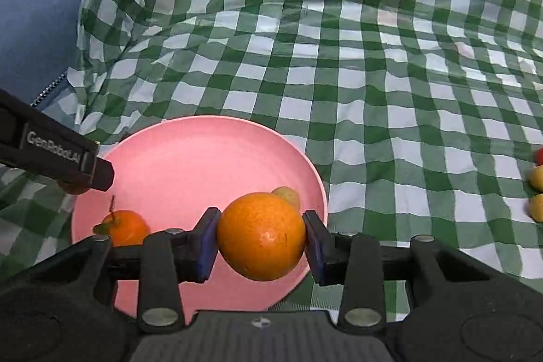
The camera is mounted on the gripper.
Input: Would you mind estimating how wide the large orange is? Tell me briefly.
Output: roughly 0.033 meters
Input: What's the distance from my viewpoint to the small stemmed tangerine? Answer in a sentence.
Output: Its depth is about 0.227 meters.
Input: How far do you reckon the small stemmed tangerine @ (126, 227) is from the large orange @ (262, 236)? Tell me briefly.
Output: About 0.149 meters apart.
